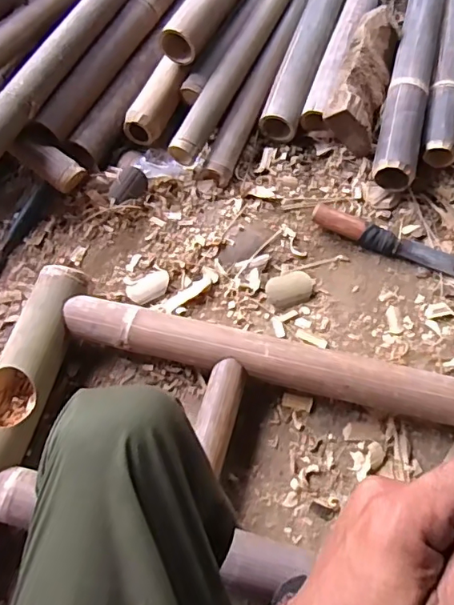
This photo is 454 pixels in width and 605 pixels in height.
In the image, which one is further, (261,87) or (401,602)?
(261,87)

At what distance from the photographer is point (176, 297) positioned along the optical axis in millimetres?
791

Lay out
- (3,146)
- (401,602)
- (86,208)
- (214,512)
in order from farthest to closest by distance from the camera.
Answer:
(86,208)
(3,146)
(214,512)
(401,602)

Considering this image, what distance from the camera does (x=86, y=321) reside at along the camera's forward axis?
715mm

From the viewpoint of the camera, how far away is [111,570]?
15.18 inches

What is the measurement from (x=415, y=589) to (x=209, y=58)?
88.8cm

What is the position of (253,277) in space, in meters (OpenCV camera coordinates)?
(0.041, -0.042, 0.786)

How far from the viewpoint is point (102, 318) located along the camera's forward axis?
0.709 m

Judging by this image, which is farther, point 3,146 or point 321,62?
point 321,62

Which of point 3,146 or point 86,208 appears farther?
point 86,208

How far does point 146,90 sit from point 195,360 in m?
0.479

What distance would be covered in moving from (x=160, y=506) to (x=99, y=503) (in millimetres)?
44

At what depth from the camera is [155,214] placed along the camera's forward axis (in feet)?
2.746

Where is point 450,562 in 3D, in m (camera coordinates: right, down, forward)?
(0.091, 0.104, 0.225)

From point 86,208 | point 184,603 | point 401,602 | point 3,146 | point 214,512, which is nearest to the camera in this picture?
point 401,602

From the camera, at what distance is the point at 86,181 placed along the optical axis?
83.0cm

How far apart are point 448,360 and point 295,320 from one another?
0.726 ft

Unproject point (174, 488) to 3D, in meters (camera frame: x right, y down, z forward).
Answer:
(-0.038, 0.136, 0.414)

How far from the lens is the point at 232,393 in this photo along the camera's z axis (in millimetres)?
673

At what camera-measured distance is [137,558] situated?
39.1 centimetres

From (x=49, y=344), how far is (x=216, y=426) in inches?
9.68

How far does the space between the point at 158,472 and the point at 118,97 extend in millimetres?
679

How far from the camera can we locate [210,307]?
78.2 cm
